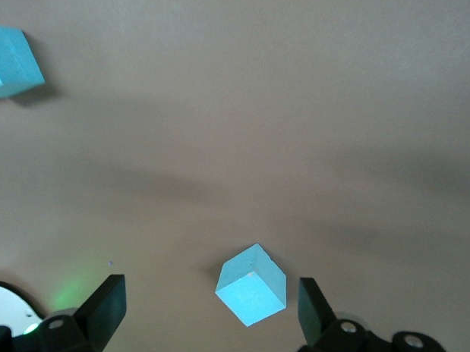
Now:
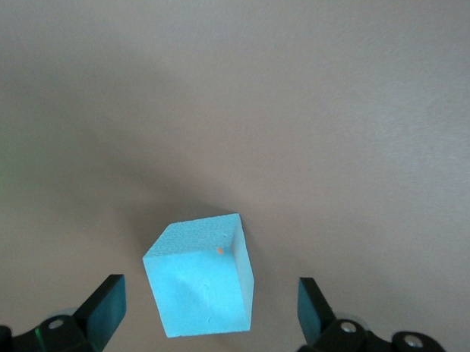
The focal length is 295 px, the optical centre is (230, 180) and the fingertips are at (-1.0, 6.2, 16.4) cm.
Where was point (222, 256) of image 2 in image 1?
[252, 277]
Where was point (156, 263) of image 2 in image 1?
[223, 293]
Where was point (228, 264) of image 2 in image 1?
[258, 280]
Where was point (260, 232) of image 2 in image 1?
[281, 248]
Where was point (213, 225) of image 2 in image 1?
[245, 257]
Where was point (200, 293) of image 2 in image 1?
[252, 300]
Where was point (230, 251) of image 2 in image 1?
[256, 272]
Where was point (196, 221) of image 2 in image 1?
[236, 257]
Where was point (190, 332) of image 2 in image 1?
[257, 322]
